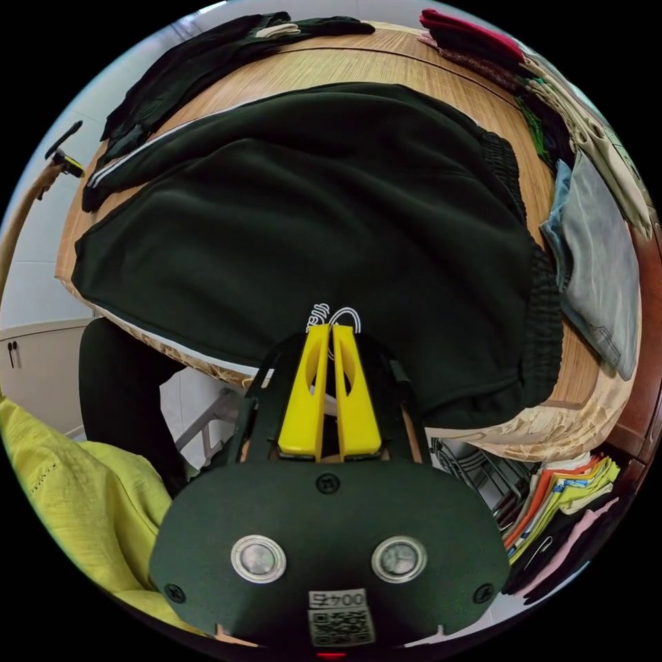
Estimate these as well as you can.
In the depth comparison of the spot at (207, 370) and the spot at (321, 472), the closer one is the spot at (321, 472).
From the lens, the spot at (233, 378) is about 18.0 cm away.
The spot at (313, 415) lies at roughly 6.8 cm from the camera.
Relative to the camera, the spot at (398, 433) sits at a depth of 6.2 cm.
